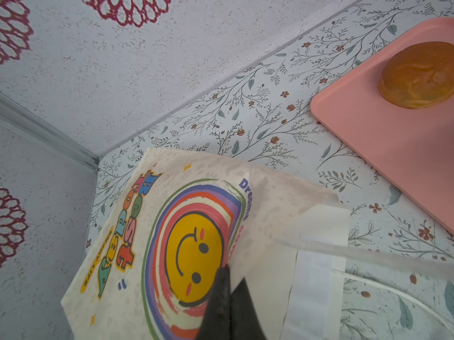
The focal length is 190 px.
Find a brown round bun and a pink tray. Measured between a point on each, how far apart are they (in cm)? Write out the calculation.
Brown round bun: at (424, 73), depth: about 25.2 cm
Pink tray: at (439, 149), depth: about 24.4 cm
Difference in the image plane: about 9.5 cm
Depth difference = 25.2 - 24.4 = 0.8 cm
Straight-line distance = sqrt(difference in the image plane^2 + depth difference^2) = sqrt(9.5^2 + 0.8^2) = 9.5 cm
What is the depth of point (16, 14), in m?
0.334
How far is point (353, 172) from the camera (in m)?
0.273
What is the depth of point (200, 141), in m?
0.425
